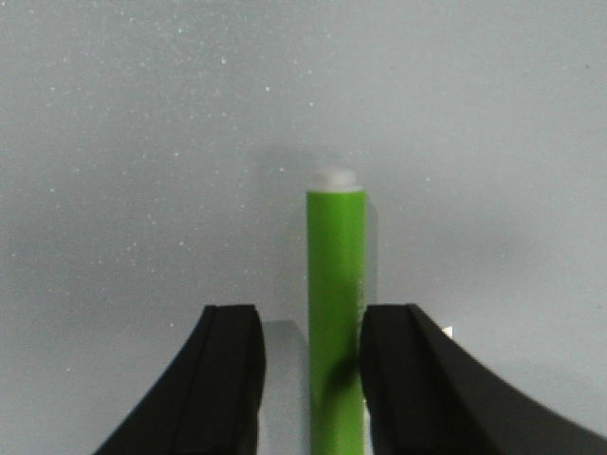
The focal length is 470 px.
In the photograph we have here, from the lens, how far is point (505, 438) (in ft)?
0.212

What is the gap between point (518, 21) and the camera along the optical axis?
13.1 centimetres

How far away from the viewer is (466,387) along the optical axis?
0.247ft

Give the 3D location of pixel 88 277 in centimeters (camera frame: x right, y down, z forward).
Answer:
(-6.3, 1.8, 14.0)

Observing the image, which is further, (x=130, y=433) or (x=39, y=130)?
(x=39, y=130)

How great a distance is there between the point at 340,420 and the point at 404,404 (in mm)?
50

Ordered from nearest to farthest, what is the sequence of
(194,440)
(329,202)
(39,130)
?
(194,440), (329,202), (39,130)

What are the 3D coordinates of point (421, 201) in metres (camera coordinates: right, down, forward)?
(0.035, -0.004, 0.136)

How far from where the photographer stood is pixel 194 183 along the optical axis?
5.38 inches

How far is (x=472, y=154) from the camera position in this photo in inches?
5.28

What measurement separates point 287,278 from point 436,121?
62 mm

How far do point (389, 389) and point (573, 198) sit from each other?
8.9cm

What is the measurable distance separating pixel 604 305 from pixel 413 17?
3.94 inches

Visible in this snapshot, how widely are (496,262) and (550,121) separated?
42 millimetres

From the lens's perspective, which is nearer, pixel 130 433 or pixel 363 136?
pixel 130 433

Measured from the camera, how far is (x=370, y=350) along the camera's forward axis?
100mm

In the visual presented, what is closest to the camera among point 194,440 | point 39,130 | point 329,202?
point 194,440

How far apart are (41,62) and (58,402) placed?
0.101 meters

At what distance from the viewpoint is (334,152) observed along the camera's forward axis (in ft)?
0.443

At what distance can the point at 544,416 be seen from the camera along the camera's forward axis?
0.227 ft

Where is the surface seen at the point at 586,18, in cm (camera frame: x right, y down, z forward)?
(7.9, -5.5, 13.0)

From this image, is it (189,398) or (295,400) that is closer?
(189,398)

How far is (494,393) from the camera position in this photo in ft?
0.243
